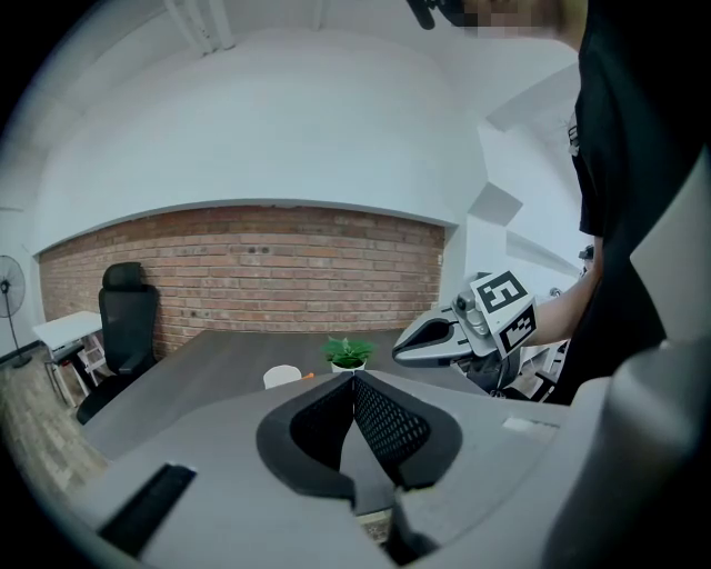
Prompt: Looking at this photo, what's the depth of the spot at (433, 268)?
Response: 101.8 centimetres.

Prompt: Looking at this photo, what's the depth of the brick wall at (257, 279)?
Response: 80.0 centimetres.

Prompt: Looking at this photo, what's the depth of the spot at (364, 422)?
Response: 8.2 centimetres.

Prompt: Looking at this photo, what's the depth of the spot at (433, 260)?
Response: 101.1 centimetres.

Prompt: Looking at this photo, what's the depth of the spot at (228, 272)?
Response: 75.8 centimetres.

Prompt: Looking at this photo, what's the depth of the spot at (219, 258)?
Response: 73.6 centimetres.

